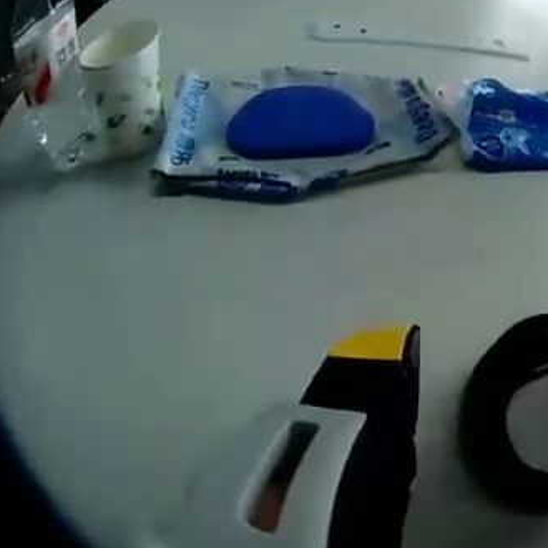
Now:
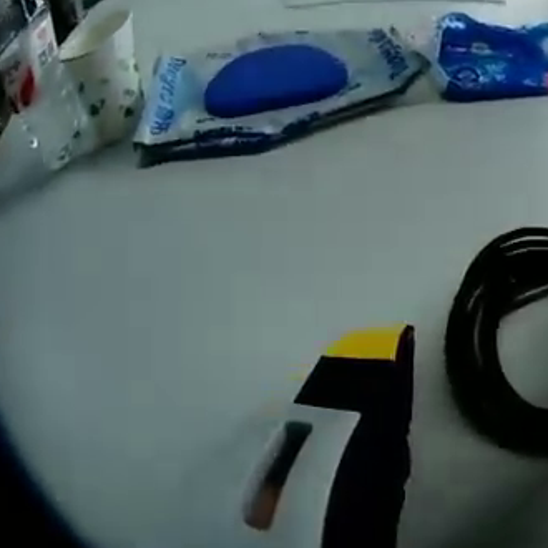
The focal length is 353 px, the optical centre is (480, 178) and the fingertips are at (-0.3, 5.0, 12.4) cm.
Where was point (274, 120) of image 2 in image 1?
[301, 171]
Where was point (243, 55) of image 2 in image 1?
[269, 90]
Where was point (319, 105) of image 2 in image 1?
[346, 162]
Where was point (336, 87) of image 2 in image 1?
[363, 142]
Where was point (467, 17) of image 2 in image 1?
[498, 83]
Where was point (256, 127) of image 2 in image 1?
[282, 175]
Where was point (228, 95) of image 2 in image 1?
[253, 134]
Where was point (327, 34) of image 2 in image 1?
[356, 78]
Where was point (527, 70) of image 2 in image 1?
out of view
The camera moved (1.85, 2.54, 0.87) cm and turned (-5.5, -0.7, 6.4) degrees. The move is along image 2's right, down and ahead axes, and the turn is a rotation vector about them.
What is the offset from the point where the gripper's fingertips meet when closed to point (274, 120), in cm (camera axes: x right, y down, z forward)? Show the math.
In image 1: (301, 171)
Lens distortion: too large to triangulate
Estimated depth: about 19.6 cm
Right of the camera: about -13.1 cm
Down from the camera: about -3.7 cm
From the fingertips = (right, down, depth) - fingertips = (-13.1, -3.7, 19.6) - (-0.3, 5.0, 12.4) = (-12.8, -8.7, 7.2) cm
Between the fingers? no
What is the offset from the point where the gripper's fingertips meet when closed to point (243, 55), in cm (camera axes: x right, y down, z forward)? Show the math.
In image 1: (269, 90)
Lens distortion: too large to triangulate
Estimated depth: about 22.0 cm
Right of the camera: about -18.7 cm
Down from the camera: about -9.7 cm
From the fingertips = (right, down, depth) - fingertips = (-18.7, -9.7, 22.0) - (-0.3, 5.0, 12.4) = (-18.4, -14.7, 9.6) cm
Between the fingers? no
